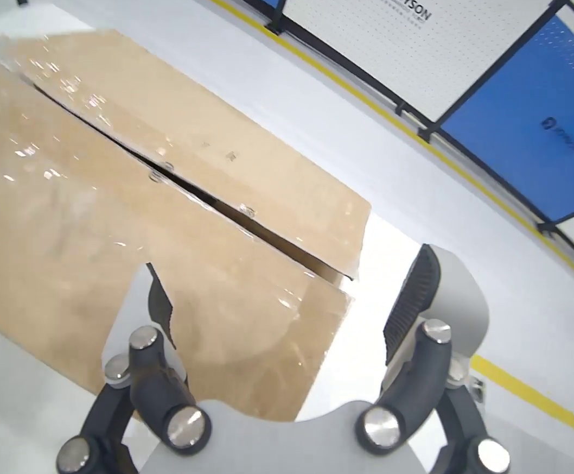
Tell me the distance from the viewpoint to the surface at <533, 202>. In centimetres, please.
214
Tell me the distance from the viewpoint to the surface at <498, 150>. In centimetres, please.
200
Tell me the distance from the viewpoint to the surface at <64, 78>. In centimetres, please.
18
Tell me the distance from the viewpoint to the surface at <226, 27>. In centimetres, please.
170
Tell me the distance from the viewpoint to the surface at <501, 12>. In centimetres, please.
141
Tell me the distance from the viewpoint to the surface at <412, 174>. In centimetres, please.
181
